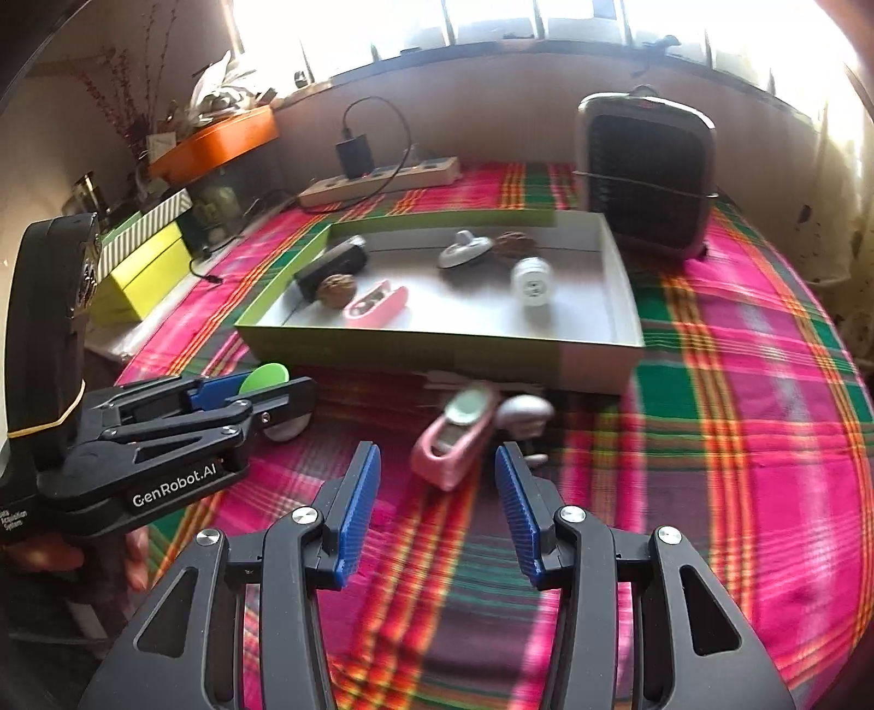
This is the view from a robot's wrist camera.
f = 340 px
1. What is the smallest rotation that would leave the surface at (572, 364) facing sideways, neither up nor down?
1°
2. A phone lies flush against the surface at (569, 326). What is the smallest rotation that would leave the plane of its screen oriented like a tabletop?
1°
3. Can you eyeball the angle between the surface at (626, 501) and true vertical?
90°
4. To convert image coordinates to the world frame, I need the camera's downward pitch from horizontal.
45°
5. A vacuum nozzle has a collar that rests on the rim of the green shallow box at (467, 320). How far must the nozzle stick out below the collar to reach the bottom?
35mm
